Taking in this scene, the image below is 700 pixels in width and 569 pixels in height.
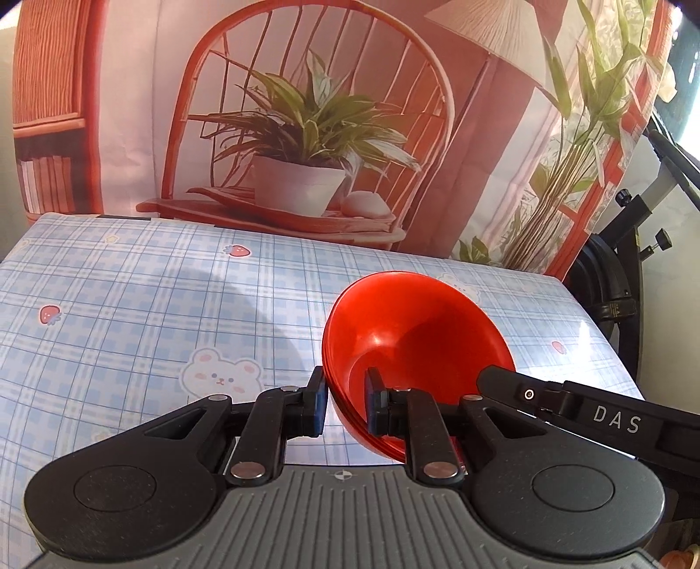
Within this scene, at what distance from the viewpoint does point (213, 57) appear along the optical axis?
1.042ft

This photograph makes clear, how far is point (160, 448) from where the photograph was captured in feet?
0.200

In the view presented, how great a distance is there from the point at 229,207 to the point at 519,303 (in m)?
0.477

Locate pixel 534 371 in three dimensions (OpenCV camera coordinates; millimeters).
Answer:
(237, 94, 348)

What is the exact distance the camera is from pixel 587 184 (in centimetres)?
54.5

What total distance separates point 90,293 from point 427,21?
0.527 m

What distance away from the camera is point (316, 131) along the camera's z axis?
42.5cm

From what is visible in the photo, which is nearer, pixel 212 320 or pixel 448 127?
pixel 212 320

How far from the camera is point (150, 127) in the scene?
365 mm

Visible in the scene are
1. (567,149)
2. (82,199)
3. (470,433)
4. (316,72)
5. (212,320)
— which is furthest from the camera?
(567,149)

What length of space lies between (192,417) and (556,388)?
0.448 ft

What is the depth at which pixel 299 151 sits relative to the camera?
1.441 ft

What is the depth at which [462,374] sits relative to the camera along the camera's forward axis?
0.197 meters

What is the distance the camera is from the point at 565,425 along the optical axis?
100mm

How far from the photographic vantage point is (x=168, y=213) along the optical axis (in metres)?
0.471

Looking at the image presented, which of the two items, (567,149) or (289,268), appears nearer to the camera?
(289,268)

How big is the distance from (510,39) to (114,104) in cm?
59.3

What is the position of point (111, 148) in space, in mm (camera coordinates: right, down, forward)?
(-345, -220, 361)

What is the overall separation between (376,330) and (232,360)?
128mm

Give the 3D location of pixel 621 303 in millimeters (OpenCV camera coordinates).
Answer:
(730, 22, 624)

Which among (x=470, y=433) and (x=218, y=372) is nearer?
(x=470, y=433)

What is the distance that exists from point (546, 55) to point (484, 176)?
26.6 cm

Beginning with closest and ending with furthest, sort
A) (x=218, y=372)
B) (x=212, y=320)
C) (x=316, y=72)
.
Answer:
(x=218, y=372) < (x=212, y=320) < (x=316, y=72)
